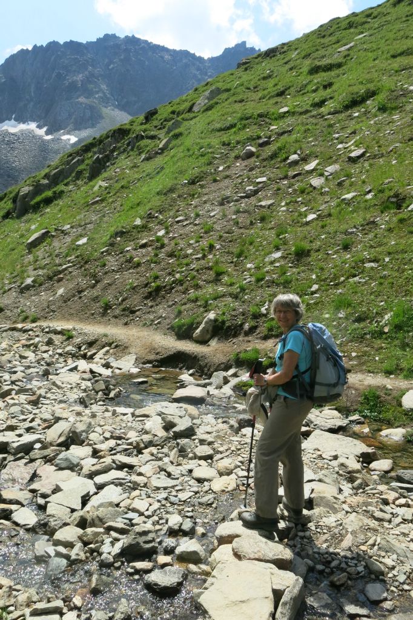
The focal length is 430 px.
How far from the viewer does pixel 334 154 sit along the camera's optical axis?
22.1 metres

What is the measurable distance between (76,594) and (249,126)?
101 feet

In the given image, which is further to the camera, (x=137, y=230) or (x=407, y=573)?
(x=137, y=230)

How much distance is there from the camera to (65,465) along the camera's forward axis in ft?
26.3

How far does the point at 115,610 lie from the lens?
15.9 ft

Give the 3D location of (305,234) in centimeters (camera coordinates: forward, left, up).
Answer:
(1814, -415, 318)

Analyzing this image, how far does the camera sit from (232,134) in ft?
101

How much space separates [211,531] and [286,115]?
94.9ft

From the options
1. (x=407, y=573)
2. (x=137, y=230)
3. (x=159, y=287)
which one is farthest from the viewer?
(x=137, y=230)

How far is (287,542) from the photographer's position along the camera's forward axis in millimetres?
5910

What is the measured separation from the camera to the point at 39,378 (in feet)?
50.1

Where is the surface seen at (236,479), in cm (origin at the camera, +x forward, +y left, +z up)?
(748, -52, -293)

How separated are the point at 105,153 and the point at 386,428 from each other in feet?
133

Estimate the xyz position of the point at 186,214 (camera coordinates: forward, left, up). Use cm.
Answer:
(2552, 116, 566)

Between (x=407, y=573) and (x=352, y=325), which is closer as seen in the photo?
(x=407, y=573)

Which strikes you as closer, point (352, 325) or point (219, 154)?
point (352, 325)

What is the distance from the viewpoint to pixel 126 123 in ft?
156

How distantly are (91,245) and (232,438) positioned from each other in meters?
21.8

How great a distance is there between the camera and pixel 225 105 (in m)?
36.9

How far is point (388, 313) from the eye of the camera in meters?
12.5

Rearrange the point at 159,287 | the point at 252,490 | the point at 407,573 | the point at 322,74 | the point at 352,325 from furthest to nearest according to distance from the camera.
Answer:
1. the point at 322,74
2. the point at 159,287
3. the point at 352,325
4. the point at 252,490
5. the point at 407,573

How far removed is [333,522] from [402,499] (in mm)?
1385

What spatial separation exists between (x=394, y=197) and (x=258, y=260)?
18.9ft
